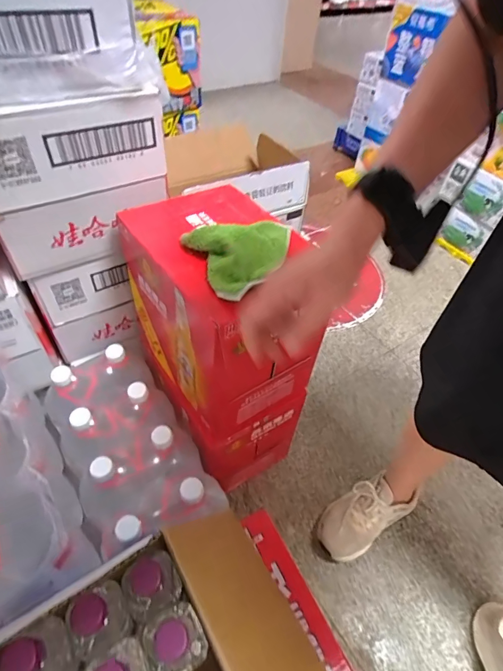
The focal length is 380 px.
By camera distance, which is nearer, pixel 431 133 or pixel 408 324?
pixel 431 133

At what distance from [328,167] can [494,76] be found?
5.465 feet

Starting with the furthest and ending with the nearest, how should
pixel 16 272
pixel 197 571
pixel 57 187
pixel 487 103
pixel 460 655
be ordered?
1. pixel 460 655
2. pixel 16 272
3. pixel 57 187
4. pixel 197 571
5. pixel 487 103

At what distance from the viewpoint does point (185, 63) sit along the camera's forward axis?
842mm

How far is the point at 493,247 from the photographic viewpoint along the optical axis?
1.705 ft

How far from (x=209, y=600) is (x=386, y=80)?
1.74m

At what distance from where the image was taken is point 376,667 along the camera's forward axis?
0.66 meters

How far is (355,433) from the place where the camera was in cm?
94.9

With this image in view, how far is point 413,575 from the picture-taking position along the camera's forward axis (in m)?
0.76

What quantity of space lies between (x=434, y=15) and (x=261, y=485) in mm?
1536

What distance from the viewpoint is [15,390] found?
66.4cm

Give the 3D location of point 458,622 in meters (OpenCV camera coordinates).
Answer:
(0.388, 0.538, 0.715)

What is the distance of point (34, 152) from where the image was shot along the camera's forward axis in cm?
47.5

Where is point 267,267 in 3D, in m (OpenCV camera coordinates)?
(0.022, -0.092, 0.515)

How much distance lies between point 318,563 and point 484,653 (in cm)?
30.2

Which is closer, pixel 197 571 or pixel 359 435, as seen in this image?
pixel 197 571

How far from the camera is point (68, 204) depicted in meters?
0.54

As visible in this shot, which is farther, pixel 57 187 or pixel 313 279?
pixel 57 187

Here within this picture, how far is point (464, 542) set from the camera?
81.1 centimetres

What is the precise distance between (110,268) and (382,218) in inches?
19.18

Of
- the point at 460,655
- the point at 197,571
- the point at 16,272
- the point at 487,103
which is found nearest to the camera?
the point at 487,103

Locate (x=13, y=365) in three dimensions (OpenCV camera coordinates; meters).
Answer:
(-0.396, 0.049, 0.633)

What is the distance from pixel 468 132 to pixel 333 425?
0.75m
